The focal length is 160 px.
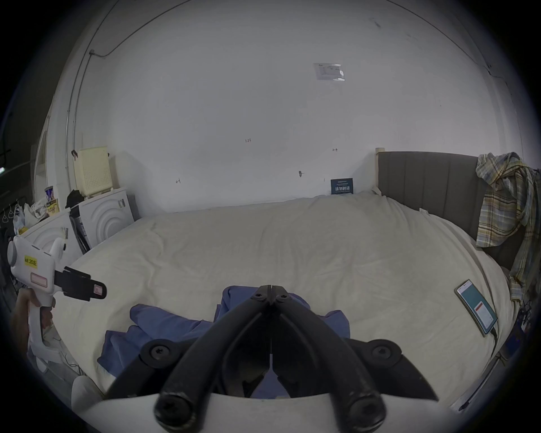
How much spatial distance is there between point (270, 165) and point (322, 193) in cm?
42.4

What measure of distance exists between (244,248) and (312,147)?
85.8cm

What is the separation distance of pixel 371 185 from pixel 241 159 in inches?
39.33

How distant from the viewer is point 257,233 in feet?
2.044

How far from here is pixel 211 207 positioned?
3.996 feet

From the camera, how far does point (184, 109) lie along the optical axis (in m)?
0.969

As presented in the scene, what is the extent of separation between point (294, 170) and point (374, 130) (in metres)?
0.704

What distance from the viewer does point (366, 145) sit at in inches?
38.22

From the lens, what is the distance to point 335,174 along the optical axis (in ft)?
3.513

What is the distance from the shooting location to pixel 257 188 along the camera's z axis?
1146 mm

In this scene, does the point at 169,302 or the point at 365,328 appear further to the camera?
the point at 169,302

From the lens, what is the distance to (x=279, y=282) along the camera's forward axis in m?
0.359

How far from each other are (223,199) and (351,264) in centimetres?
103.1

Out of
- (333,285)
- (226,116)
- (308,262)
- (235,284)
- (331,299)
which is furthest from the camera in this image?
(226,116)

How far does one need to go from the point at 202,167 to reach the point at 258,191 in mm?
471

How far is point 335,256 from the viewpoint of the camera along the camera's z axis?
0.414 m

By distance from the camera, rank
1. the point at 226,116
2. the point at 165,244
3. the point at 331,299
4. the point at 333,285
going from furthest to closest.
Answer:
the point at 226,116, the point at 165,244, the point at 333,285, the point at 331,299

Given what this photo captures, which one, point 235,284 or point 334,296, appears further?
point 235,284

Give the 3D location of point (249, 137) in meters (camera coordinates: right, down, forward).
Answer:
(-0.149, -0.552, 1.032)

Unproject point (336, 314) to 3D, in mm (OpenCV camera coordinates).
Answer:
(113, 168, 228)

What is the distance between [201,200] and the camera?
3.961ft

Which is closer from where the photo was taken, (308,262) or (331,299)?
(331,299)

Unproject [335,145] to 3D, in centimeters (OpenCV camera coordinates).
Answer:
(45.9, -50.7, 100.2)
